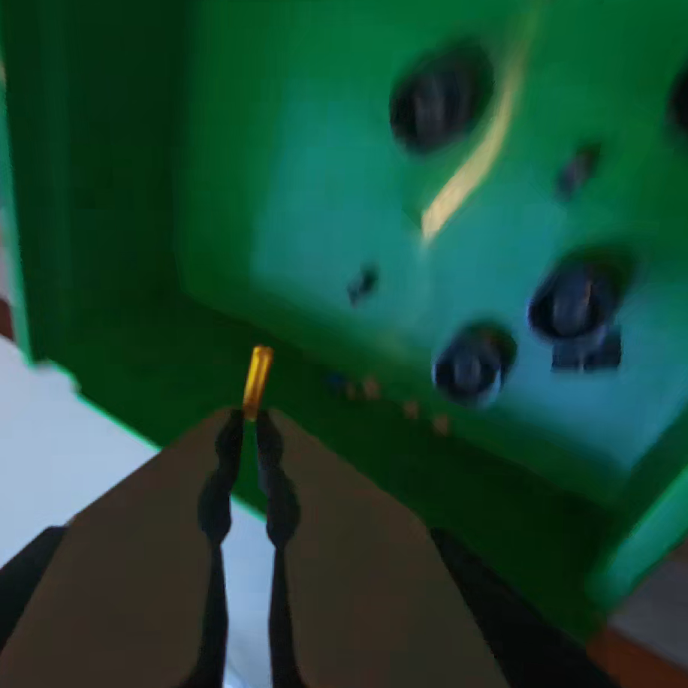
Input: What's the distance from my viewpoint to the small yellow pin at pixel (258, 378)? Reply in plain English.
Output: Estimated at 14 centimeters.
Input: Distance from point (451, 484) to point (146, 327)? Reply in plain English.
Output: I'd say 19 centimeters.
Input: What's the length of the vector from the small yellow pin at pixel (258, 378) to the green bin at pixel (125, 77)? Reply in plain English.
Output: 20 centimeters or so.
Input: What depth does the camera see the green bin at pixel (125, 77) at? Reply in plain English.
Output: It's 28 centimeters away.
Input: Which one's nearer, point (4, 132) or point (146, 327)? Reply in plain English.
Output: Point (4, 132) is closer to the camera.
Input: Say the depth of point (451, 484). Reply in plain English.
Output: It's about 29 centimeters away.
Input: Which is farther away in this picture, point (195, 354) or point (635, 247)? Reply in plain English.
Output: That would be point (195, 354).
